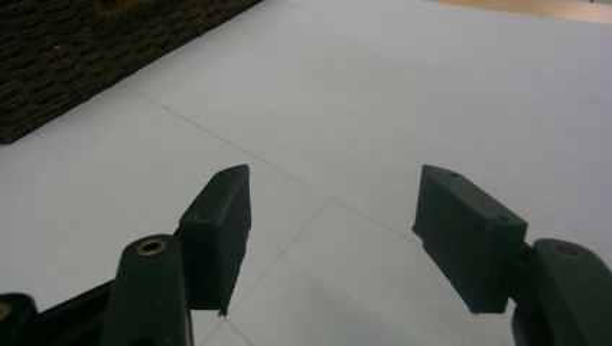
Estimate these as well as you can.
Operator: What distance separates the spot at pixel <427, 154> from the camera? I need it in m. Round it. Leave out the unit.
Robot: 0.21
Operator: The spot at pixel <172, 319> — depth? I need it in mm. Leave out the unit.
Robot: 49
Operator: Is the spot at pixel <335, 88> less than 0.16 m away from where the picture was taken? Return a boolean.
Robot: false
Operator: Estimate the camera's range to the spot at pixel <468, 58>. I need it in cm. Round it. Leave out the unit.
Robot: 28
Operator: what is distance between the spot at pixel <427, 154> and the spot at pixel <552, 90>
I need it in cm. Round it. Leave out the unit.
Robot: 12
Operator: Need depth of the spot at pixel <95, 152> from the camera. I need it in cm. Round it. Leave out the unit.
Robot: 26
